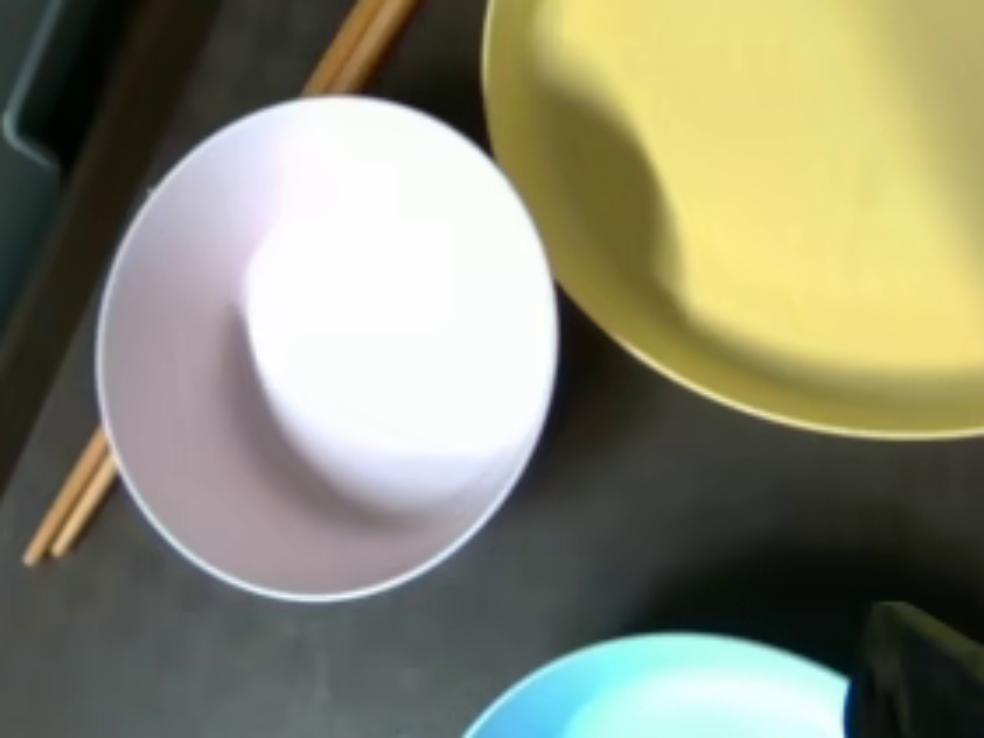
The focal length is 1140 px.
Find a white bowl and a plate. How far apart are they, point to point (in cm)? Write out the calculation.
White bowl: at (327, 320), depth ≈ 31.8 cm
Plate: at (957, 5), depth ≈ 26.4 cm
Offset across the image ≈ 16.6 cm
Depth offset = 31.8 − 26.4 = 5.4 cm
Total distance = √(offset across the image² + depth offset²) = √(16.6² + 5.4²) = 17.5 cm
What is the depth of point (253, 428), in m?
0.317
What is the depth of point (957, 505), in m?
0.249
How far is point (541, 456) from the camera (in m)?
0.289
